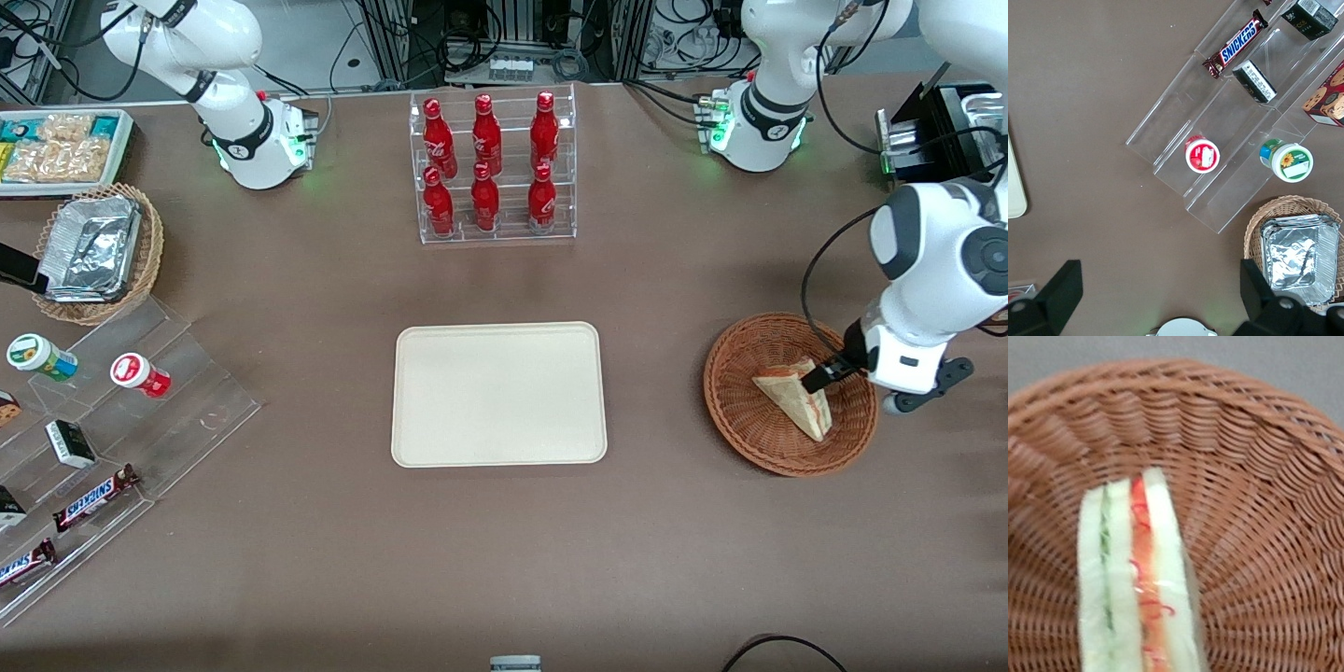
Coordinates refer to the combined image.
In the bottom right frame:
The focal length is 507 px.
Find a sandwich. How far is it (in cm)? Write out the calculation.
Location: (1141, 629)
Edge pixels: (1080, 644), (1200, 631)
Size in the image = sqrt((1200 - 1080)^2 + (644 - 631)^2) = 121 px
Real size: about 5.2 cm
Distance = focal length * real size / size in the image = 507 * 5.2 / 121 = 21.8 cm
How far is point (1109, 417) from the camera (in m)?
0.263
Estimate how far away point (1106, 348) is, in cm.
29.3
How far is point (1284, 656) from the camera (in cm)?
30.4
